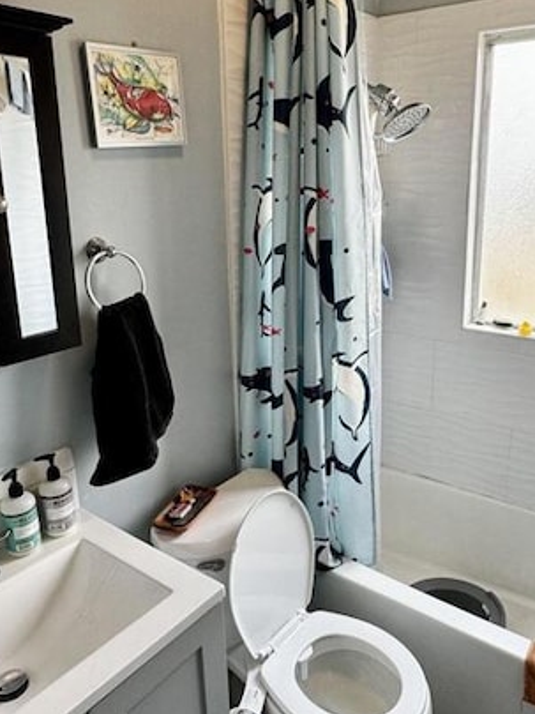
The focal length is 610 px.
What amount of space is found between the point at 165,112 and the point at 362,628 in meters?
1.46

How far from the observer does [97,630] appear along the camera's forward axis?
1278mm

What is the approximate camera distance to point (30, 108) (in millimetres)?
1226

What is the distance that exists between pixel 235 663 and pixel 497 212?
1.68 metres

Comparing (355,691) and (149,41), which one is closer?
(149,41)

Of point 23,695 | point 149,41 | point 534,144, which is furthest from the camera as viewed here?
point 534,144

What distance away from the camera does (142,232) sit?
4.97 ft

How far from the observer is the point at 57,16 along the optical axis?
120 centimetres

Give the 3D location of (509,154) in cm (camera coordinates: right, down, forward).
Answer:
(86, -72, 206)

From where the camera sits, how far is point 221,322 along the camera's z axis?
5.84 ft

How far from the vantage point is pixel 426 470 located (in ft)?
8.20

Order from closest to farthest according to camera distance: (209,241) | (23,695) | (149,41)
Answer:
(23,695), (149,41), (209,241)

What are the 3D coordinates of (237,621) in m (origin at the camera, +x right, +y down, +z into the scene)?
(-0.07, 0.63, 1.54)

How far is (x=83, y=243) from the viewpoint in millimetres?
1403

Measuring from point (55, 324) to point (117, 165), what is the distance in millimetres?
402

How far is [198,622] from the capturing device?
1.19 metres

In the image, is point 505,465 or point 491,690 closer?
point 491,690

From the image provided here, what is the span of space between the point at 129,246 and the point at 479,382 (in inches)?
56.4

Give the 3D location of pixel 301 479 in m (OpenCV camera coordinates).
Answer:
(0.11, 0.37, 1.94)

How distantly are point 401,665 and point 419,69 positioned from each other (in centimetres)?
190

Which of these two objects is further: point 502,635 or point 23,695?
point 502,635

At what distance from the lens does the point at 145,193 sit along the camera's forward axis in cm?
150

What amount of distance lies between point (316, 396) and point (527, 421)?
2.88ft
